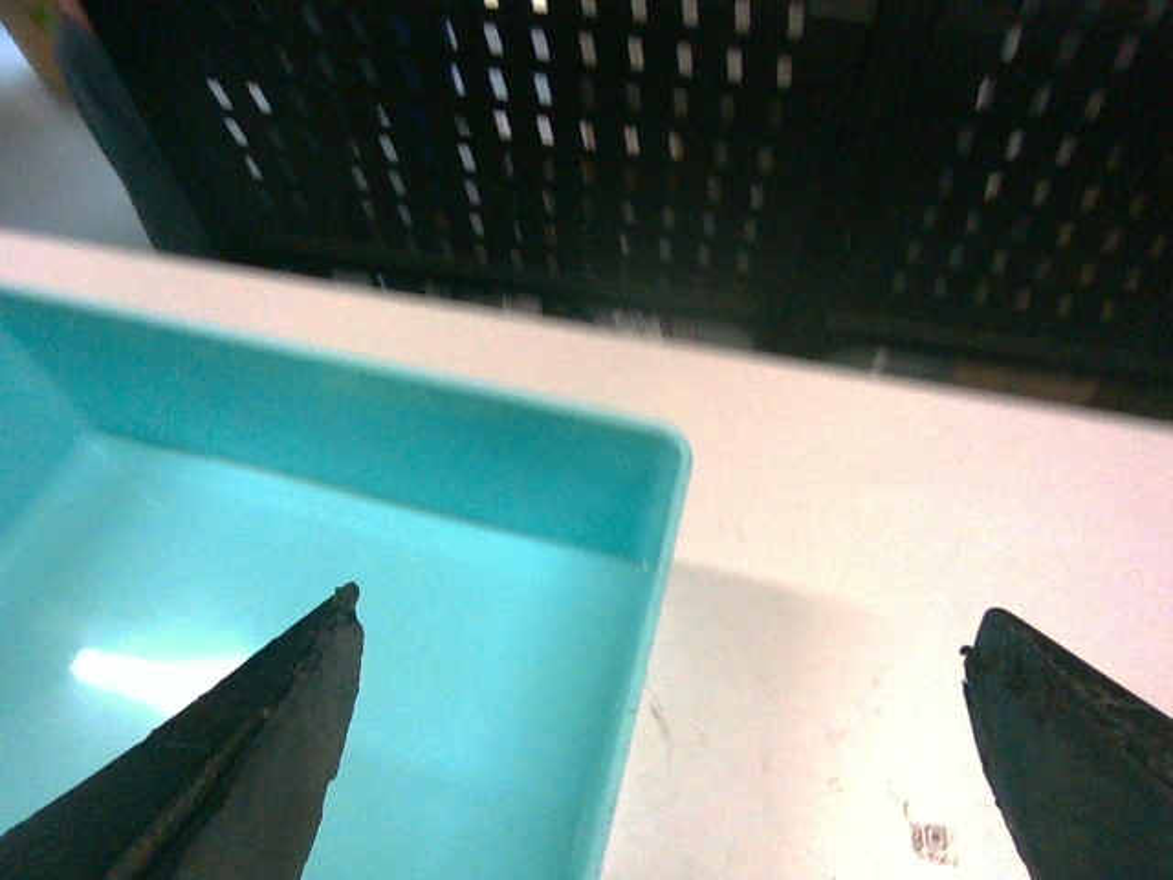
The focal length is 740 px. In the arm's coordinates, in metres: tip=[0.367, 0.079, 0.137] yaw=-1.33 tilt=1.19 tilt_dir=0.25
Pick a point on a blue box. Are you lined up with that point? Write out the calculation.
Blue box: pixel (468, 642)
Going straight down, the gripper lands at: (633, 871)
Error right in the image ≈ -0.070 m
Error up in the image ≈ 0.084 m
Image right, in the arm's axes = (cos(yaw), sin(yaw)) = (cos(-1.33), sin(-1.33)) = (0.238, -0.971)
Image up, in the arm's axes = (-sin(yaw), cos(yaw)) = (0.971, 0.238)
Move = error right · image right + error up · image up = -0.070 · (0.238, -0.971) + 0.084 · (0.971, 0.238) = (0.065, 0.088) m
Goal = tip + move = (0.367, 0.079) + (0.065, 0.088) = (0.432, 0.167) m
Length of the move = √(0.065² + 0.088²) = 0.109 m
Lined up (within 0.02 m)? 0.109 ≥ 0.02, so no
